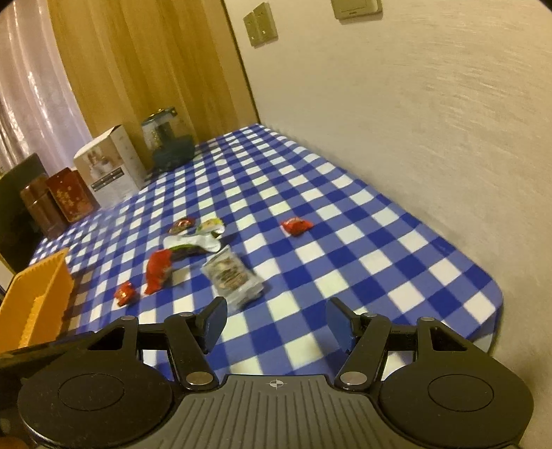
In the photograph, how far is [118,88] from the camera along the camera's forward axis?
59.6 centimetres

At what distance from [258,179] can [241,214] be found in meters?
0.109

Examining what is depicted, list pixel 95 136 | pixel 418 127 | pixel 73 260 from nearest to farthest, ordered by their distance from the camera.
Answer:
pixel 418 127 → pixel 73 260 → pixel 95 136

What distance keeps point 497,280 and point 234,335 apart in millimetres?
283

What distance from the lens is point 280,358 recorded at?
213mm

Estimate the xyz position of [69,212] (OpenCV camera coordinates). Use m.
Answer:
(-0.628, -0.048, 0.616)

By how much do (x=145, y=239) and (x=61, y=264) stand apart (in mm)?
177

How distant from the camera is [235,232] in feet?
1.255

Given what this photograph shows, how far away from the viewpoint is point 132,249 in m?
0.428

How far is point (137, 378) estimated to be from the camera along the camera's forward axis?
5.0 centimetres

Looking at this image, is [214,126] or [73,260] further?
[214,126]

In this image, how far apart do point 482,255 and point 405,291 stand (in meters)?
0.100

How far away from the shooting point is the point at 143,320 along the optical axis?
287 mm

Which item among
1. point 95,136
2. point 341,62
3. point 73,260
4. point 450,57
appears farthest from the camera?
point 95,136

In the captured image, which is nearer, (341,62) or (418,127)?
(418,127)

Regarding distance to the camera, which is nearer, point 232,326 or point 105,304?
point 232,326

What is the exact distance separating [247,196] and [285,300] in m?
0.238

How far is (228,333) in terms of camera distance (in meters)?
0.248

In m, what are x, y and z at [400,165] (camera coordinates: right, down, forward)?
(0.158, -0.077, 0.302)

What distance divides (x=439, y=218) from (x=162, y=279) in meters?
0.354

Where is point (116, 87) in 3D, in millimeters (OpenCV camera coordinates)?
(-467, -410, 591)

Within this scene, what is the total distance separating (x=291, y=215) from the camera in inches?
14.91

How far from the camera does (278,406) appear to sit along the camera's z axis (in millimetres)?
47
